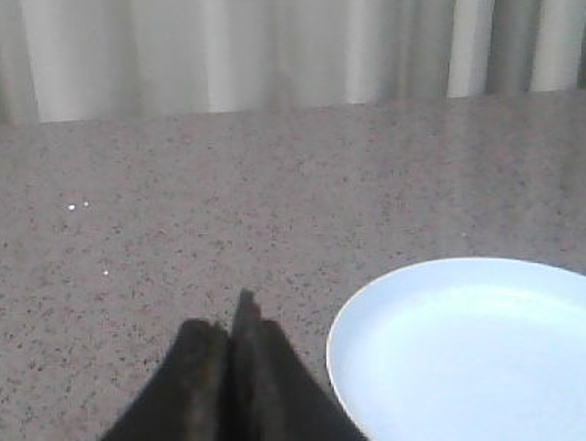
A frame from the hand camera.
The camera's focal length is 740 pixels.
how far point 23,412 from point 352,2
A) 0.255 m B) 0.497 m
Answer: B)
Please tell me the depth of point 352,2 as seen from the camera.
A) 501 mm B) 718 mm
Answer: B)
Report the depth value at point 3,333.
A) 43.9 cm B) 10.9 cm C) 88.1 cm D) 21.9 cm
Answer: A)
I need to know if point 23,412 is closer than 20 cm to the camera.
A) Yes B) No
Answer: B)
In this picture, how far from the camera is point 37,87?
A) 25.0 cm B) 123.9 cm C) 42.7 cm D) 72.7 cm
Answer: D)
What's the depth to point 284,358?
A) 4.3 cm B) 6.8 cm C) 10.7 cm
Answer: C)
